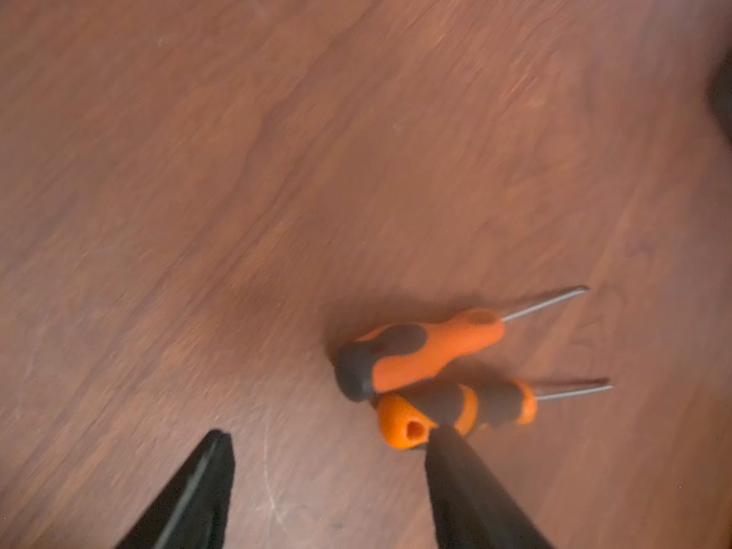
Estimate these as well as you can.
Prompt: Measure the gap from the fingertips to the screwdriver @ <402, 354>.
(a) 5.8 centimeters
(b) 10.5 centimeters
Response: a

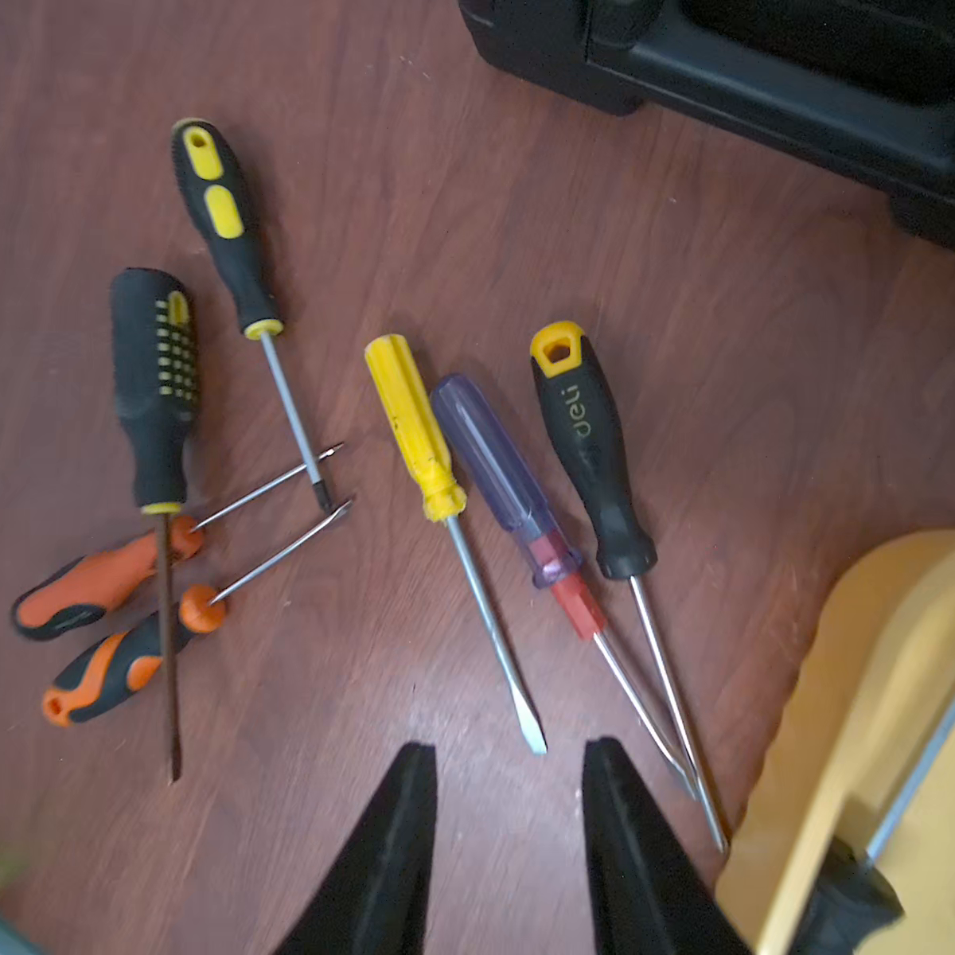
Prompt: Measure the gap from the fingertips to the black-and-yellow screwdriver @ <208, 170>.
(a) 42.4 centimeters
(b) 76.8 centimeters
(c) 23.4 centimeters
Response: c

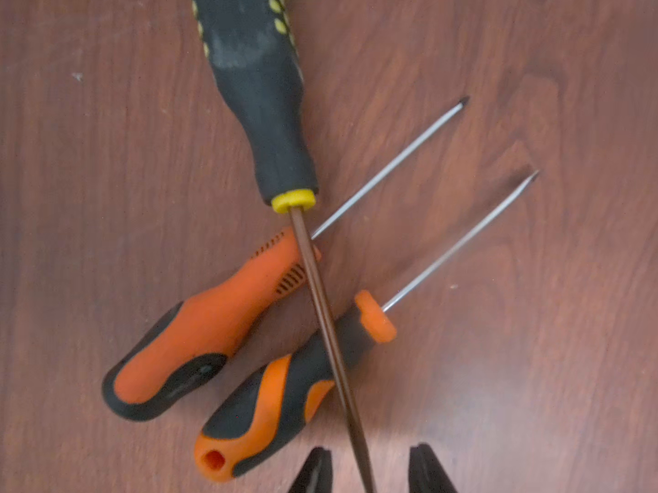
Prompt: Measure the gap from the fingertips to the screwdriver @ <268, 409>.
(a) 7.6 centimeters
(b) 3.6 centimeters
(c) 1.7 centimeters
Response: b

